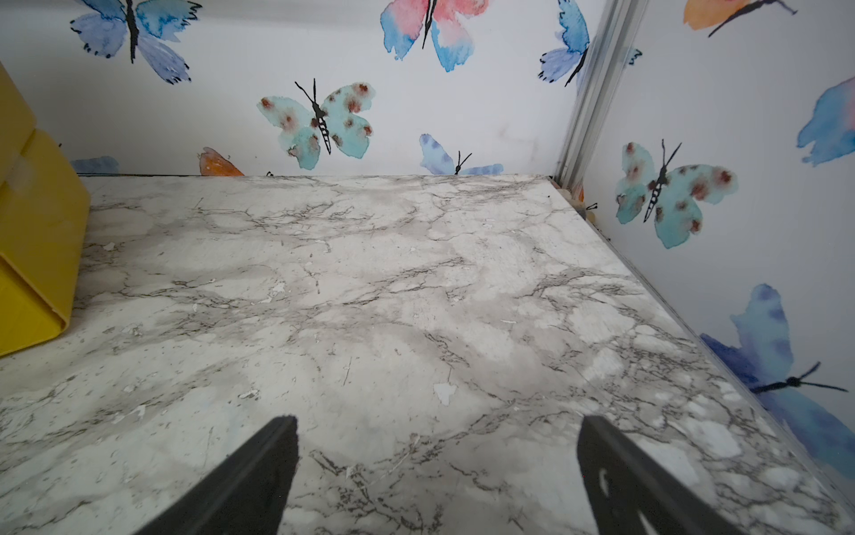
Is the pointing axis of your fingers within 3.4cm of the marble?
A) No
B) Yes
A
At what distance from the camera does the marble appear?
A) 24.7cm
B) 52.0cm
A
